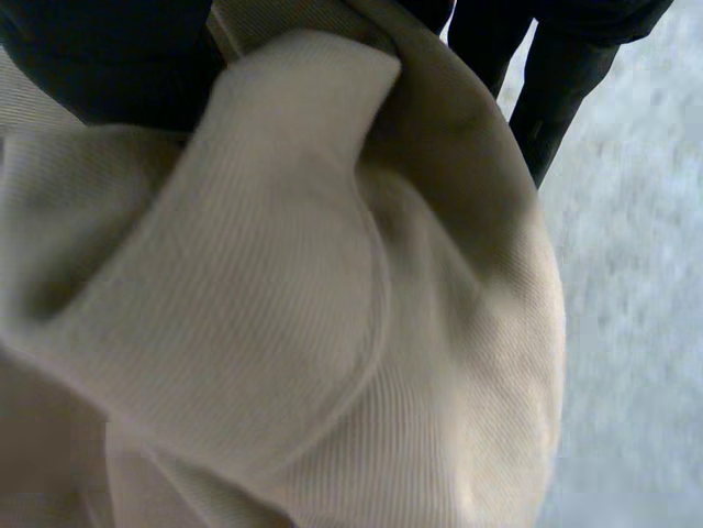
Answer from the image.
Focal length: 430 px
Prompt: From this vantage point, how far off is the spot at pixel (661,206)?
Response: 55.1 cm

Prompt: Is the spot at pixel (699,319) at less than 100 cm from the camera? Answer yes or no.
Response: yes

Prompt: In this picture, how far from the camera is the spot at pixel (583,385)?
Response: 47.8 cm

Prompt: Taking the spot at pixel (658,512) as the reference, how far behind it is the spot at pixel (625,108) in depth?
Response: 12.9 cm

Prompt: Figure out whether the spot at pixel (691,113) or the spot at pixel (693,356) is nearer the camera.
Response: the spot at pixel (693,356)

